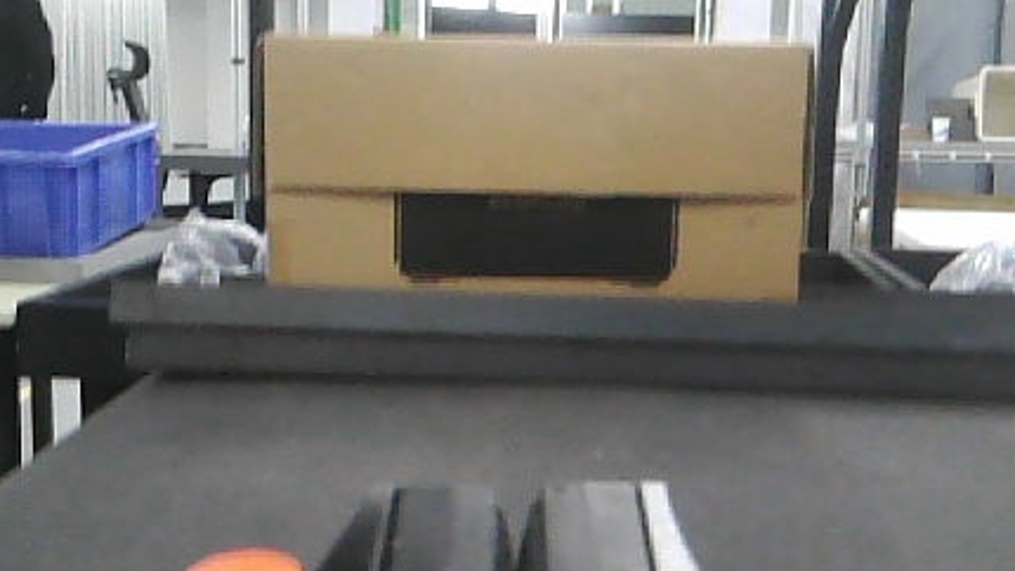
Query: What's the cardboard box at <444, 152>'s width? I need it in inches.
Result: about 8.2 inches
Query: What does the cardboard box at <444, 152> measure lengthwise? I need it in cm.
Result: about 45.3 centimeters
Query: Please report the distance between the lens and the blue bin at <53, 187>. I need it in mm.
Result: about 1567 millimeters
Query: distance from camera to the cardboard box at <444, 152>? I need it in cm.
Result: about 97.0 centimeters
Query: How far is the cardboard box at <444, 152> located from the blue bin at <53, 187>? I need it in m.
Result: about 0.813 meters
